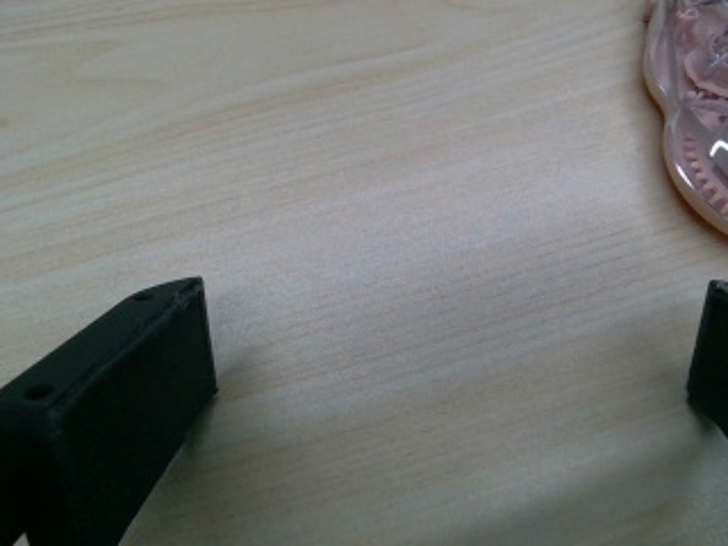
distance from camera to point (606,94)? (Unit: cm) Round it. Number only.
13

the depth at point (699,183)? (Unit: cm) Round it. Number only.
10

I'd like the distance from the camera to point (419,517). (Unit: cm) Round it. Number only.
9

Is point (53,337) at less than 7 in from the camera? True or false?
true

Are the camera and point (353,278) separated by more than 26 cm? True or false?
false

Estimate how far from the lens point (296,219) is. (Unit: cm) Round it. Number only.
12

